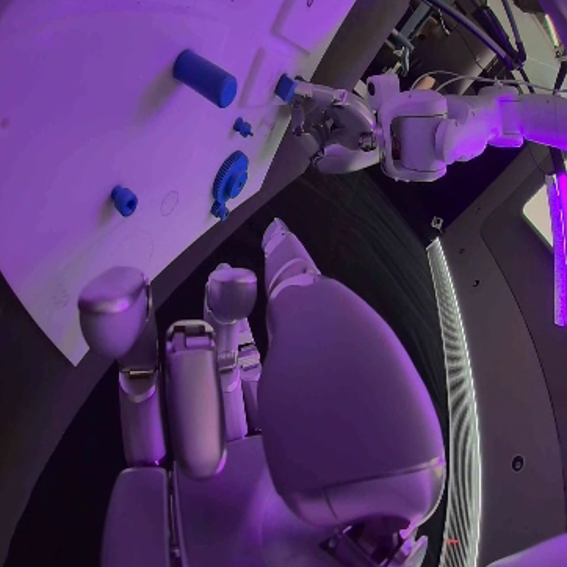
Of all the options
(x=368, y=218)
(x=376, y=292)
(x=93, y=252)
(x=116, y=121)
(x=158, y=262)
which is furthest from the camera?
(x=368, y=218)

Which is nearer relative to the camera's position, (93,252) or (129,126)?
(129,126)

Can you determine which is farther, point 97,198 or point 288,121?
point 288,121

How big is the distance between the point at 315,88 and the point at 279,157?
0.198m

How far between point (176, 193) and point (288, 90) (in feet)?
0.507

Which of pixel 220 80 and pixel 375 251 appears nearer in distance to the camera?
pixel 220 80

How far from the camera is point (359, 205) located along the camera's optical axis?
173.3cm

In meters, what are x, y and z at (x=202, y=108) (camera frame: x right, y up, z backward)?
(-0.062, 0.112, -0.140)

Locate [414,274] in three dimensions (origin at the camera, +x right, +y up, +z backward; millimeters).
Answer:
(1231, 86, -1773)

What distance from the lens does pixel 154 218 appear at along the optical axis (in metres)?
0.167

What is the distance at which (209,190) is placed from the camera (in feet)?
0.784

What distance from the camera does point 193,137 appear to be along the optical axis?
0.153m

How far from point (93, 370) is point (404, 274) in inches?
77.54

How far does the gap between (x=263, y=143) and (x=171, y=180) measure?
186 mm

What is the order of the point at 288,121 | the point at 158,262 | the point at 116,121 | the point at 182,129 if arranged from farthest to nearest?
the point at 288,121 > the point at 158,262 > the point at 182,129 > the point at 116,121

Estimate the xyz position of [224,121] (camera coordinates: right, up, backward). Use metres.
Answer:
(-0.056, 0.127, -0.180)

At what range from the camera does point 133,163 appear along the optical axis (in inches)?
4.28

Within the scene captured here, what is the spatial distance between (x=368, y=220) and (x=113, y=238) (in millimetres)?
1845

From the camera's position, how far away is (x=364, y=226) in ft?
5.303

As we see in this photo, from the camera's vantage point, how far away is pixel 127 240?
145mm

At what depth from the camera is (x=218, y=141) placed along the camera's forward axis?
0.195 meters

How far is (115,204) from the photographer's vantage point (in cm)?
10.4

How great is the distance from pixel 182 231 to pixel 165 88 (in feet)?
0.507
